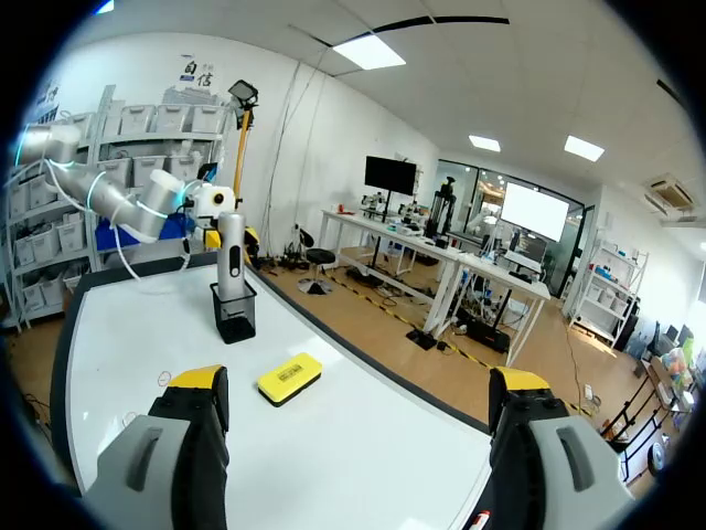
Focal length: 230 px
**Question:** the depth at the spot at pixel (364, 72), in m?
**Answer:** 2.19

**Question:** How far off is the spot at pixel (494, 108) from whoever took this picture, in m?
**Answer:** 2.19

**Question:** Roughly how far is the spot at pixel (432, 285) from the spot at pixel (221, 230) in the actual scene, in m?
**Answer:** 3.12

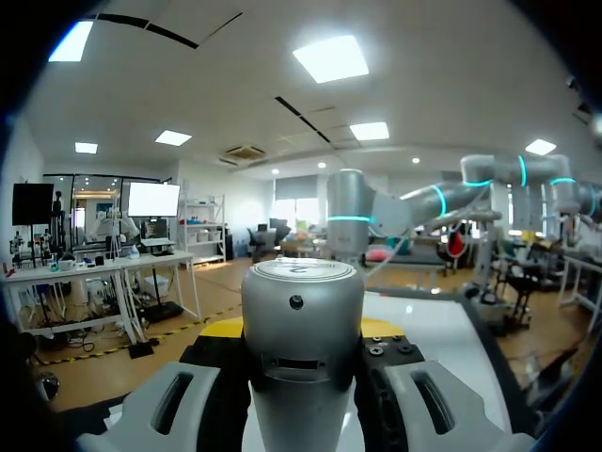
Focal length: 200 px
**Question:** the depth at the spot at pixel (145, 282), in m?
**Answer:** 2.11

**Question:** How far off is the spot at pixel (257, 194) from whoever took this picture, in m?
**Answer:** 6.13

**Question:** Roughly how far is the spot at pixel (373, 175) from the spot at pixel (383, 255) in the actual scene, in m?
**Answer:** 3.99

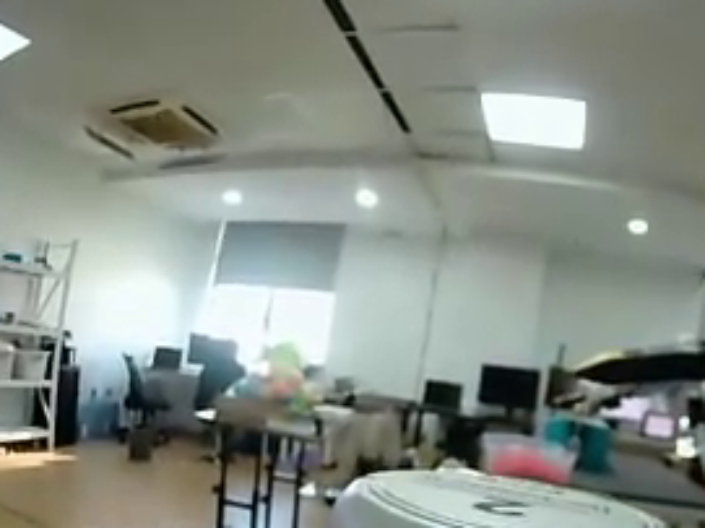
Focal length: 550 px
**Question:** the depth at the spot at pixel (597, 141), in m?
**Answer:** 3.24

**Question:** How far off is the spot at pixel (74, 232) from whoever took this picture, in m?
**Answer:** 4.78

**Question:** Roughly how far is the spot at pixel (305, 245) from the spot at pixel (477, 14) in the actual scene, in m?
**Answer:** 3.48

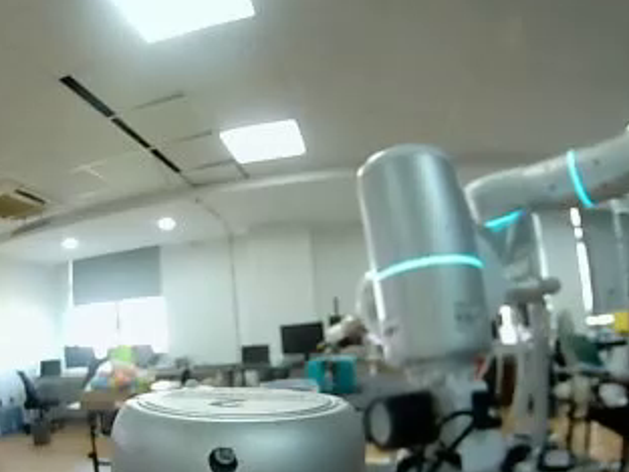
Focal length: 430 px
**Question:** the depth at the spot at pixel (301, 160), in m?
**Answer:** 3.95

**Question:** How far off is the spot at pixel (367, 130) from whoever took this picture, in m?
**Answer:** 3.49

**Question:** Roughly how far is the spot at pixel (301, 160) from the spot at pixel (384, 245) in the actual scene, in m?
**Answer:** 3.67

